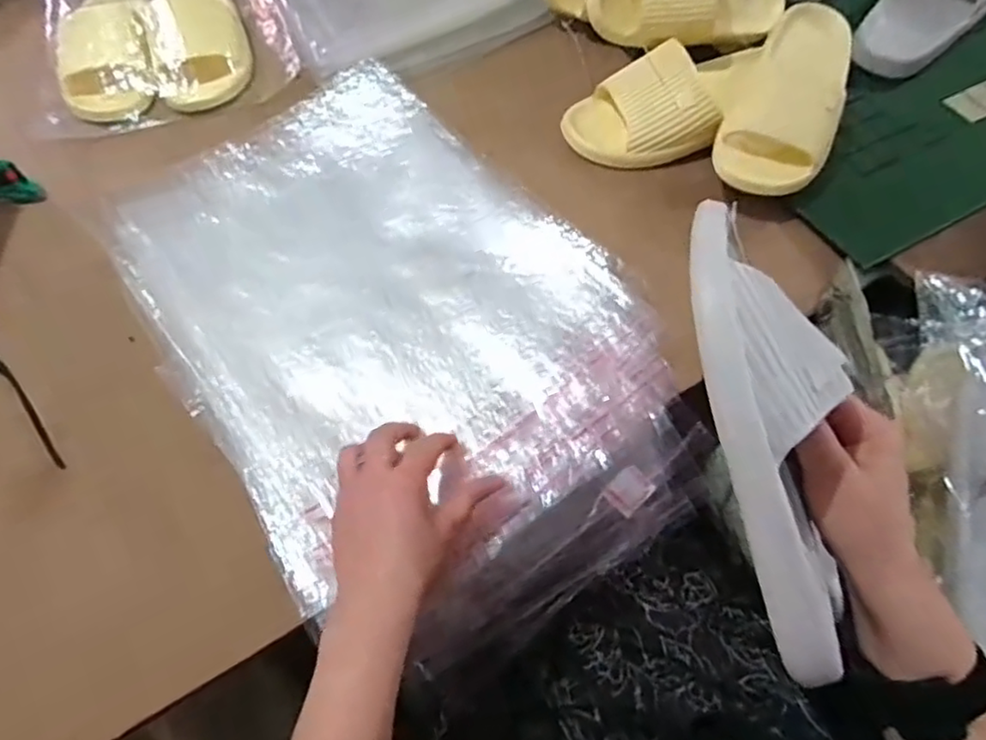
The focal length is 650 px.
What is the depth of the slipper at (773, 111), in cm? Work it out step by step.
Opposite edges: (793, 6), (769, 196)
Real span parallel to the image plane ~ 19.2 cm
Apparent span = sqrt((793 - 769)**2 + (196 - 6)**2) = 192 px
Depth = focal length * real span / apparent span = 650 * 19.2 / 192 = 65.0 cm
